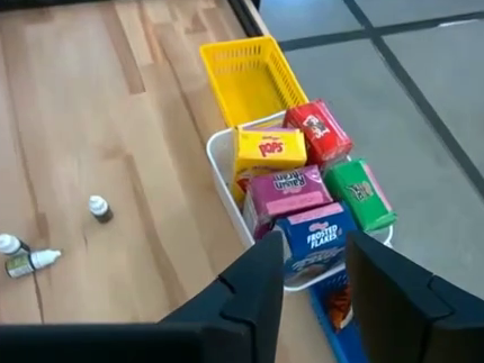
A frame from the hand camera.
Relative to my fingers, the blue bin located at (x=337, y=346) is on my right.
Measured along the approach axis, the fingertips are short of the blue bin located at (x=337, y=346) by 203 millimeters.
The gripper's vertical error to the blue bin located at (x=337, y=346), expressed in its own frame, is 236 millimeters down.
